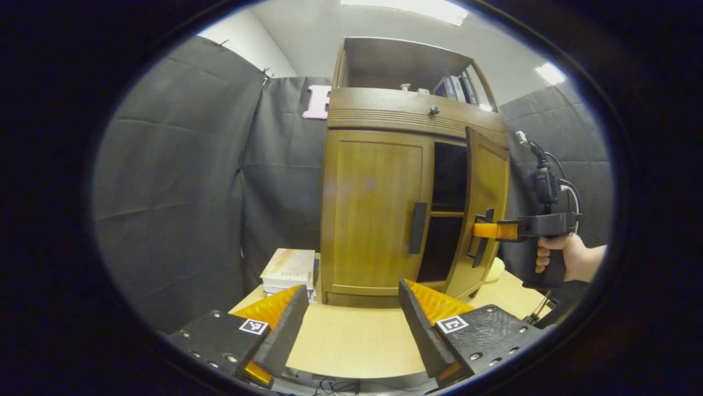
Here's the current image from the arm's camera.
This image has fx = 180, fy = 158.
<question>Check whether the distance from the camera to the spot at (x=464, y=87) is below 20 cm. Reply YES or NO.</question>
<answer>NO</answer>
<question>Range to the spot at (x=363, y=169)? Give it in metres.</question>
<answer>0.452 m</answer>
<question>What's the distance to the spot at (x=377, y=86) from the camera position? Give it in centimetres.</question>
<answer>75.3 cm</answer>
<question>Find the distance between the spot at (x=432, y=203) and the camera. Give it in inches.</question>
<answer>18.4 in</answer>
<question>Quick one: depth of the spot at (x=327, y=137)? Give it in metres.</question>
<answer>0.446 m</answer>
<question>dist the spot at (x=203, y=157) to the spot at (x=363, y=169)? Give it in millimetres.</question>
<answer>780 mm</answer>
